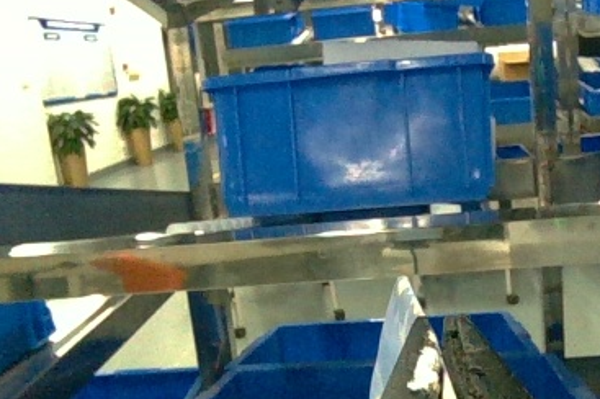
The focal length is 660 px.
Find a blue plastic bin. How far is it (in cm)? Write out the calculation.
Pixel: (381, 133)
Opposite edges: (219, 147), (491, 126)
Size in the image = √((491 − 219)² + (147 − 126)²) = 273 px
Physical size ≈ 33.1 cm
Depth = focal length × physical size / size in the image = 660 × 33.1 / 273 = 80.0 cm
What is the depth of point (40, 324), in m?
0.883
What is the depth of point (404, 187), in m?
0.795
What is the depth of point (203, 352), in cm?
131.8
